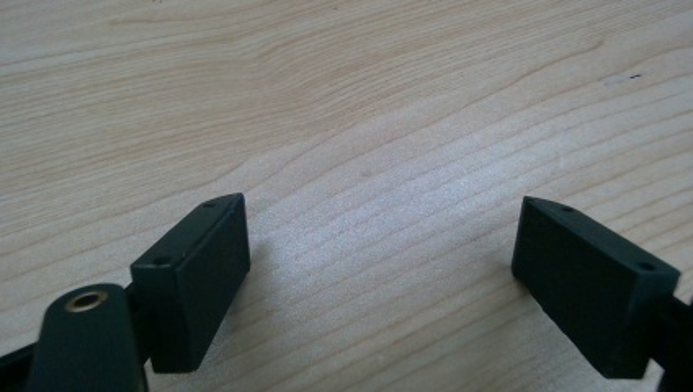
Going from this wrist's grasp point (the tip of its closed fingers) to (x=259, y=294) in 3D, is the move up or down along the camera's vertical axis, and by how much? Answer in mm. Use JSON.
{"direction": "down", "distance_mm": 22}

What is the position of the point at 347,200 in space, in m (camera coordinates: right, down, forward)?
(0.000, 0.001, 0.120)

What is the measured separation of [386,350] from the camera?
99 millimetres

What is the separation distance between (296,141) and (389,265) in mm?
56

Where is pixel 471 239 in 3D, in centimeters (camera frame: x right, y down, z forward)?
(4.0, 1.4, 11.4)

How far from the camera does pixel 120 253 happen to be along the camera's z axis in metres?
0.111

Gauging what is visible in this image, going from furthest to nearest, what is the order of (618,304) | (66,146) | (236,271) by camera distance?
(66,146) → (236,271) → (618,304)

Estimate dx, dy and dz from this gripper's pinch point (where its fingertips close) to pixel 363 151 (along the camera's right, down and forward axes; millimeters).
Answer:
(-3, -24, 15)

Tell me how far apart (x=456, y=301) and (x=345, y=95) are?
0.280 feet

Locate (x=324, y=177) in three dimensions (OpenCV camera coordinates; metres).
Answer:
(-0.008, -0.007, 0.123)

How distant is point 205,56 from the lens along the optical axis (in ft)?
0.487

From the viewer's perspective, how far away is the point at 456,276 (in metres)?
0.109

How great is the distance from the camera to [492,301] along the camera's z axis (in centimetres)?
10.5

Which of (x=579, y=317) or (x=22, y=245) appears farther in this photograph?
(x=22, y=245)

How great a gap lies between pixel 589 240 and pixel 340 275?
0.065 meters

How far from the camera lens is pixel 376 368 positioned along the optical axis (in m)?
0.097

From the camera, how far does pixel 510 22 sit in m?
0.158

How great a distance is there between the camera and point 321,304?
10.5 centimetres

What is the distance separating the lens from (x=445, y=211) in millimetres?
118

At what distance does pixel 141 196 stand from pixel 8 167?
51 mm

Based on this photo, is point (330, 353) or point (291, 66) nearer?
point (330, 353)

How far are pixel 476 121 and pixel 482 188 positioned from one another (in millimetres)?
29

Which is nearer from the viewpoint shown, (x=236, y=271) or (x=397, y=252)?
(x=236, y=271)

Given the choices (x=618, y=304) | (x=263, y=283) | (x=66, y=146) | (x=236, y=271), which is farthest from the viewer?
(x=66, y=146)

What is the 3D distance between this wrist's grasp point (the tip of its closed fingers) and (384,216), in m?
0.005

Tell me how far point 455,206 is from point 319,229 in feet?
0.150

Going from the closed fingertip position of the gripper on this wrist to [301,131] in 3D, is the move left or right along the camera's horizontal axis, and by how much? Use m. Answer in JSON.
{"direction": "left", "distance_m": 0.026}
